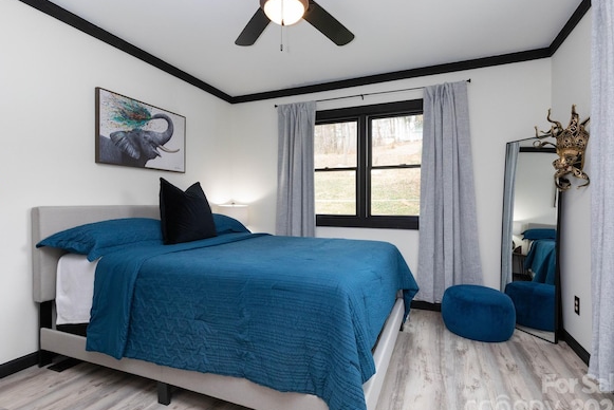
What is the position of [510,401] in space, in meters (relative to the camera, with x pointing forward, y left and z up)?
(1.75, -1.15, -1.10)

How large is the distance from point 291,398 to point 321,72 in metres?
3.14

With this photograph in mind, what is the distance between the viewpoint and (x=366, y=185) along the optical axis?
368 centimetres

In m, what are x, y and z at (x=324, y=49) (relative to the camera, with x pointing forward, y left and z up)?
(3.00, -0.17, 1.45)

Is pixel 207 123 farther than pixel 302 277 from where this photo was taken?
Yes

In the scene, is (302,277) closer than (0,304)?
Yes

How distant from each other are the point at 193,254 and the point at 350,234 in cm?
211

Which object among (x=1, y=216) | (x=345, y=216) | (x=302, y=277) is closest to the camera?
(x=302, y=277)

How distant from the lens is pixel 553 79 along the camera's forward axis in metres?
2.92

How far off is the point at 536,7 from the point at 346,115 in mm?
1903

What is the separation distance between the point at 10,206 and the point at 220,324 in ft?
5.58

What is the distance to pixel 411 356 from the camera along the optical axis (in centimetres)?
229

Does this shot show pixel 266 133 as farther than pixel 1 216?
Yes

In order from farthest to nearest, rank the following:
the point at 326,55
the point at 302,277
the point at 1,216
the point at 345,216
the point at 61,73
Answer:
1. the point at 345,216
2. the point at 326,55
3. the point at 61,73
4. the point at 1,216
5. the point at 302,277

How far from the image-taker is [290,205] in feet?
12.8

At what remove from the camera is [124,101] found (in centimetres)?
285

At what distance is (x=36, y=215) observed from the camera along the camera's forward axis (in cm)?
218

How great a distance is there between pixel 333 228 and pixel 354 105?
1.47 meters

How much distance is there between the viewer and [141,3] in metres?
2.38

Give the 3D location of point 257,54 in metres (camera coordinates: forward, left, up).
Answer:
(3.12, 0.48, 1.46)

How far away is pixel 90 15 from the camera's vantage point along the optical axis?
2525mm

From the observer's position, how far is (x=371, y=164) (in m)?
3.69

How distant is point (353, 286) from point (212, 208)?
2838 mm
